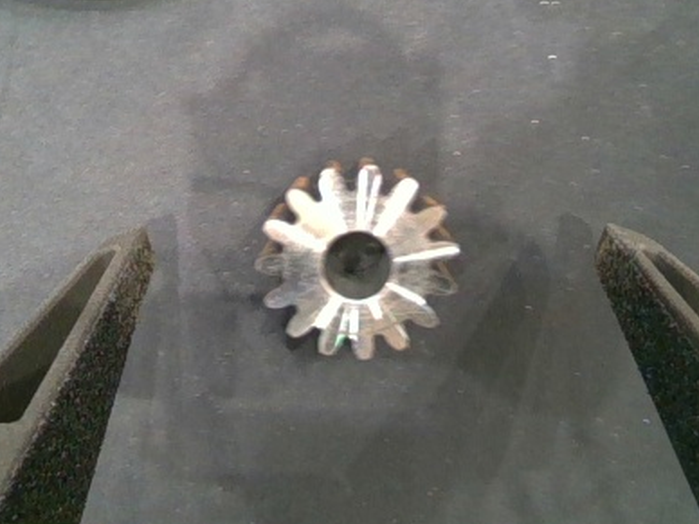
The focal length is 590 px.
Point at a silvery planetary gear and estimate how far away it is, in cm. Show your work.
Location: (344, 285)
Endpoints: (319, 331), (406, 175)
Size in pixels = sqrt((406 - 319)^2 + (331 - 175)^2) = 179 px
True size: about 3.8 cm
Depth = focal length * true size / size in pixels = 590 * 3.8 / 179 = 12.5 cm
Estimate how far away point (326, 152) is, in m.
0.144
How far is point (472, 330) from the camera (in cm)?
15.3
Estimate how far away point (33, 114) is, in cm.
14.5
